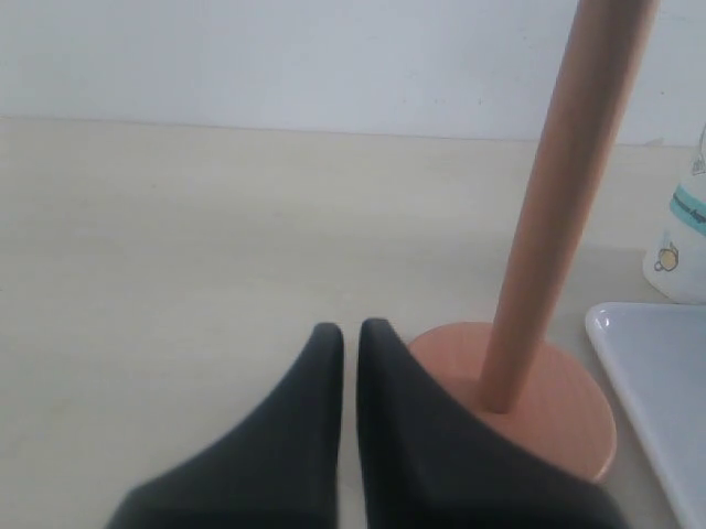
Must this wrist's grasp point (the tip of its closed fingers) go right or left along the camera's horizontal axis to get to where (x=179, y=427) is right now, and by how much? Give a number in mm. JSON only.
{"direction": "left", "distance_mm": 101}

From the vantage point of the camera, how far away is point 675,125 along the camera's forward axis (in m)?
0.66

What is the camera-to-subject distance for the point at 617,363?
0.36 meters

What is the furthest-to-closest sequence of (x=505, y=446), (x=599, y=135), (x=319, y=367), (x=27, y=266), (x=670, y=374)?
1. (x=27, y=266)
2. (x=670, y=374)
3. (x=599, y=135)
4. (x=319, y=367)
5. (x=505, y=446)

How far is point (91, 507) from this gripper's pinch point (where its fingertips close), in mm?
229

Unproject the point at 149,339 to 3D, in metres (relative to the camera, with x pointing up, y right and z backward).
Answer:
(-0.069, -0.138, -0.375)

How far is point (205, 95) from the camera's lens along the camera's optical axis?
2.185ft

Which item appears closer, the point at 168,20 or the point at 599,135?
the point at 599,135

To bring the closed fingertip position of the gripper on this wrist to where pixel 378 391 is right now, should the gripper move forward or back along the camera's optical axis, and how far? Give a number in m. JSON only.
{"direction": "back", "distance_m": 0.033}

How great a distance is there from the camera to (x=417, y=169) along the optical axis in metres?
0.61

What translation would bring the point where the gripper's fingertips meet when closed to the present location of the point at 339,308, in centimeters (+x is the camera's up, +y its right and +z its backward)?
(-2.0, -1.0, -28.9)

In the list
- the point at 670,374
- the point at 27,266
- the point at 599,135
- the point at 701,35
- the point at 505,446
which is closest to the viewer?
the point at 505,446

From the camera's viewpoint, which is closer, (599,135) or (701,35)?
(599,135)

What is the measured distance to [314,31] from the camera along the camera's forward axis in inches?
24.26

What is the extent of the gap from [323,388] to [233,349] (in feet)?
0.98

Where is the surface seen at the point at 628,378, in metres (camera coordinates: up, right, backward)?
(-0.090, 0.181, -0.357)

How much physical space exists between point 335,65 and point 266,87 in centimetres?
8.9

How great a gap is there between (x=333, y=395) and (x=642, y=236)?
0.50 metres

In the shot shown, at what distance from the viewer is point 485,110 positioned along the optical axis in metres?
0.66

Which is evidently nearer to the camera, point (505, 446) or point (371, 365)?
point (505, 446)

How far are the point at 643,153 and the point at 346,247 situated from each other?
0.42 meters

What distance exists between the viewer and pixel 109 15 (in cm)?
61.8

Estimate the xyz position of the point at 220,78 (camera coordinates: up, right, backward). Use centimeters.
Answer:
(19.3, -15.6, -65.3)

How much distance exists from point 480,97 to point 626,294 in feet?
1.02

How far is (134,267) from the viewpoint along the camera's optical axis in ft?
1.45

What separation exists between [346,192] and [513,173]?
0.632ft

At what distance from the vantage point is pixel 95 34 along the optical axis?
0.63m
